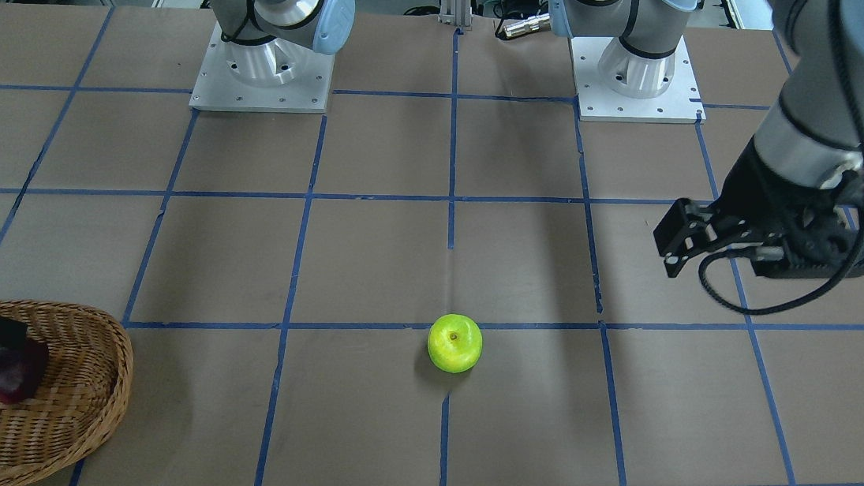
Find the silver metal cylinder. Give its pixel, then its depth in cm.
(531, 24), 117.9 cm
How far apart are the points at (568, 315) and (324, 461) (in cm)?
41.2
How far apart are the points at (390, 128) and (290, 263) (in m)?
0.320
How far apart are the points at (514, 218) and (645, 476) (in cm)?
44.8
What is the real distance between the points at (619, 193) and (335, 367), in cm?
56.5
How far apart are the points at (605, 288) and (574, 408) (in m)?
0.204
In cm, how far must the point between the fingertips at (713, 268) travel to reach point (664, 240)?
8.8
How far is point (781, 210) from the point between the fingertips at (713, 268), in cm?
15.0
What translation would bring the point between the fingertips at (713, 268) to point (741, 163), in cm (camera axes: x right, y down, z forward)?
-2.9, -8.9, -12.6
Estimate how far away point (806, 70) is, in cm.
35.3
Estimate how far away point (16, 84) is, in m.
1.050
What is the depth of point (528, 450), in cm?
76.9
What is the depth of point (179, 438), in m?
0.753
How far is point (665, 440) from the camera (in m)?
0.780
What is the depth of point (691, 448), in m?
0.777
